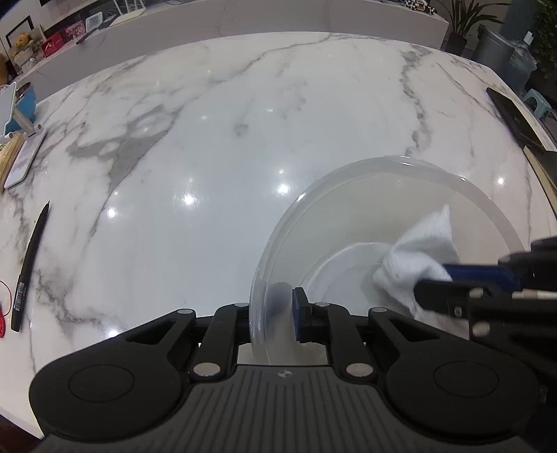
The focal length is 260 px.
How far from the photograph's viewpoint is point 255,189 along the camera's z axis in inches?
7.90

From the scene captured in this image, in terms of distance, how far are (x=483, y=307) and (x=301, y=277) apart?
112 millimetres

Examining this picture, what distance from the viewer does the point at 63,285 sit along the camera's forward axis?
160 millimetres

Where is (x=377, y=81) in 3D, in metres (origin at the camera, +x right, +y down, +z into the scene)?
(0.122, -0.194, 0.280)

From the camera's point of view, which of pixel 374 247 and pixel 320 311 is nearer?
pixel 320 311

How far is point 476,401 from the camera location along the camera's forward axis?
0.122ft

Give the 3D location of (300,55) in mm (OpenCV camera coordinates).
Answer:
(24, -246, 302)

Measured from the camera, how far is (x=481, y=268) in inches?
3.96

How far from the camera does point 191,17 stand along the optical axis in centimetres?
84.4

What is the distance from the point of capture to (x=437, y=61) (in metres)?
0.340

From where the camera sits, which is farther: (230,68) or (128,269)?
(230,68)

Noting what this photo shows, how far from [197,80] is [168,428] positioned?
1.116 ft

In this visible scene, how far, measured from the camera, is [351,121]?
0.240 metres

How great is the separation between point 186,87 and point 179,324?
0.951 feet

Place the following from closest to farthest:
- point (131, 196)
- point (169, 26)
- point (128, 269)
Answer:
point (128, 269)
point (131, 196)
point (169, 26)

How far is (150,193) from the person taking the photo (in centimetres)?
19.9

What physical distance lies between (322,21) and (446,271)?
1346 millimetres
